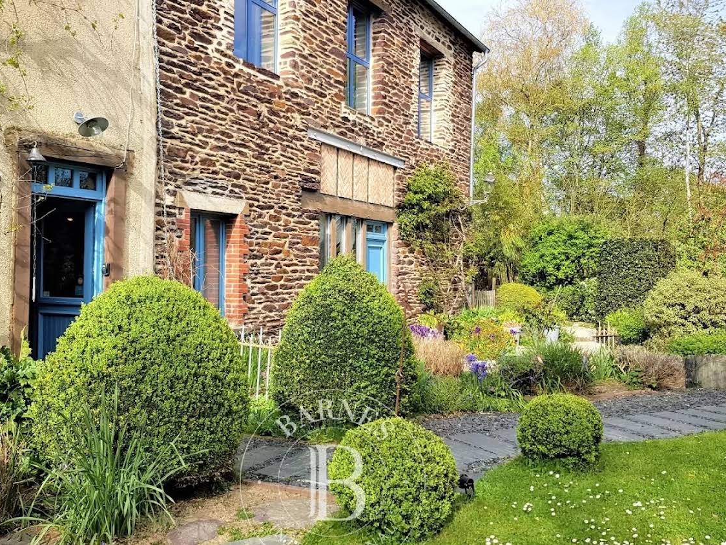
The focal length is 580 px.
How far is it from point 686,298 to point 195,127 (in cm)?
812

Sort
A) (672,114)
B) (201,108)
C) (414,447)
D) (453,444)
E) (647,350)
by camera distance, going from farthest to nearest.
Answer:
1. (672,114)
2. (647,350)
3. (201,108)
4. (453,444)
5. (414,447)

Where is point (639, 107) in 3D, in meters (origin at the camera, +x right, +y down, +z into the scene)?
(10.66, -6.38, 23.14)

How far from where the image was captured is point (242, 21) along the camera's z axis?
8450mm

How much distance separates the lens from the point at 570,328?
14.1 m

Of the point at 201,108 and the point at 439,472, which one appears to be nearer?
the point at 439,472

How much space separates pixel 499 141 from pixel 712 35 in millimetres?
7680

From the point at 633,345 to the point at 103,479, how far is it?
940 centimetres

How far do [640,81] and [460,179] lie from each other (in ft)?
41.6

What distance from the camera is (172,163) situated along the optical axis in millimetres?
7181

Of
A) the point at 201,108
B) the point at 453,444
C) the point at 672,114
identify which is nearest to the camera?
the point at 453,444

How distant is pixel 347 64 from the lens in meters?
10.9

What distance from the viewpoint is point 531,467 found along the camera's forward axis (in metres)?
4.45

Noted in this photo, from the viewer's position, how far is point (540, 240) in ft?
58.3

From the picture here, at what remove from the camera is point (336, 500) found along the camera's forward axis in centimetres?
327

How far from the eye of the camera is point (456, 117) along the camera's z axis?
14247 mm

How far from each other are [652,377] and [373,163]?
238 inches

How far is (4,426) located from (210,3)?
5843mm

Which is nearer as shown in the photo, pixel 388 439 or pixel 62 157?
pixel 388 439

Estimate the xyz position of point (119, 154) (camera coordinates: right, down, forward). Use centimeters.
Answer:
(-278, -135, 651)

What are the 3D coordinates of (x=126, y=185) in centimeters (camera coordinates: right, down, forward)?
(-275, -101, 662)

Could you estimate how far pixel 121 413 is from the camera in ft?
10.9

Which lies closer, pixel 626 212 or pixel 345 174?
pixel 345 174
